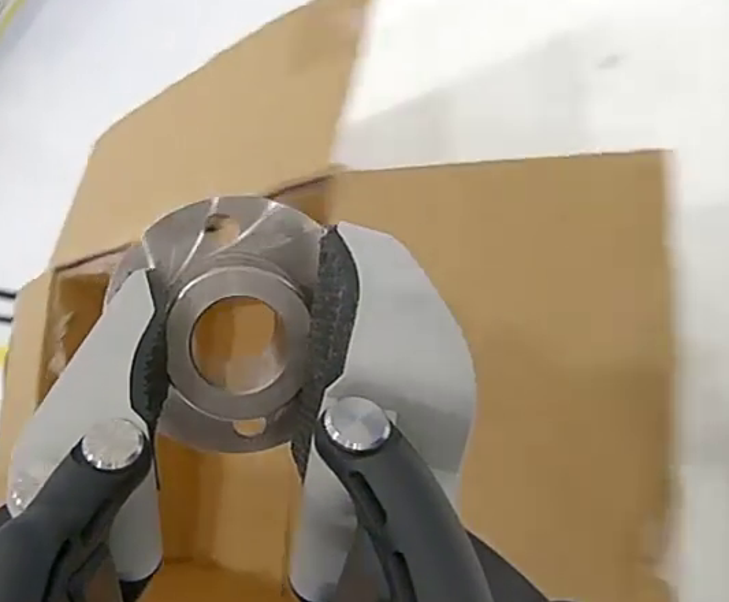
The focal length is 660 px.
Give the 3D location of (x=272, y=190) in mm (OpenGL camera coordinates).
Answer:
(-48, 51, -308)

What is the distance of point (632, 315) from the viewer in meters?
0.239

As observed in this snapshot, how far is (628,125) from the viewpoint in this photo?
0.366 metres

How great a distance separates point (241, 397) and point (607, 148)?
1.030 ft

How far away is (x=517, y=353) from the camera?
0.253 meters

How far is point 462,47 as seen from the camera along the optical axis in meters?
0.449

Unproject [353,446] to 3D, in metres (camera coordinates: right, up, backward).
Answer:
(-0.003, -0.018, -0.081)

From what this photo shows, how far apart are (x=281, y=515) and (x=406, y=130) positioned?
0.947ft

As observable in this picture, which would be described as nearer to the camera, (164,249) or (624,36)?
(164,249)

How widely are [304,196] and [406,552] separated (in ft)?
0.779

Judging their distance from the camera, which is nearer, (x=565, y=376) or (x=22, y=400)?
(x=565, y=376)

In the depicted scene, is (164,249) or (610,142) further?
(610,142)

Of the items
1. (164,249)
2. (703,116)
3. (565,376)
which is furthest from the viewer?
(703,116)

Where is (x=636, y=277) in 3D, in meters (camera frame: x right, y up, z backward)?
(0.090, 0.008, -0.241)

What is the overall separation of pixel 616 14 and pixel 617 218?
19.3 cm

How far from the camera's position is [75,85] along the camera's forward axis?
2.664 m

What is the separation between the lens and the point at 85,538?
0.237 feet

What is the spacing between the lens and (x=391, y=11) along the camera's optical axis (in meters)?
0.504

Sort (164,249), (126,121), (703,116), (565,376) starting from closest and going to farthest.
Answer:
(164,249) → (565,376) → (703,116) → (126,121)

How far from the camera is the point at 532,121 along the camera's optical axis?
1.328ft

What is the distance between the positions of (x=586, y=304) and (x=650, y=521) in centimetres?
7.4

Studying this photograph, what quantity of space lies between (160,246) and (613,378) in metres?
0.178

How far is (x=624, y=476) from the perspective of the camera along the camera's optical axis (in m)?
0.234
